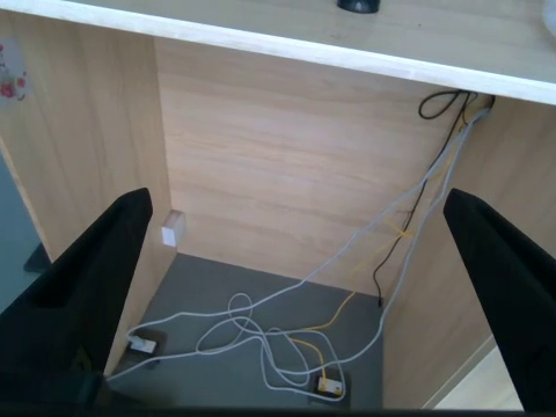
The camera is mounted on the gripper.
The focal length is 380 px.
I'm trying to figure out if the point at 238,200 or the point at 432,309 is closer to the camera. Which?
The point at 432,309.
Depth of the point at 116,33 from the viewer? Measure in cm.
73.2 centimeters.
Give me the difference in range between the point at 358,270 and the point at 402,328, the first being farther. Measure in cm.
19.5 centimeters.
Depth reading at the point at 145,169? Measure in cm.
96.3 centimeters.
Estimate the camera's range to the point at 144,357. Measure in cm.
108.1 centimeters.
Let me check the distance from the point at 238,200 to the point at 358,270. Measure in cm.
44.0 centimeters.
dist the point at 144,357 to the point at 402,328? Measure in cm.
71.9 centimeters.
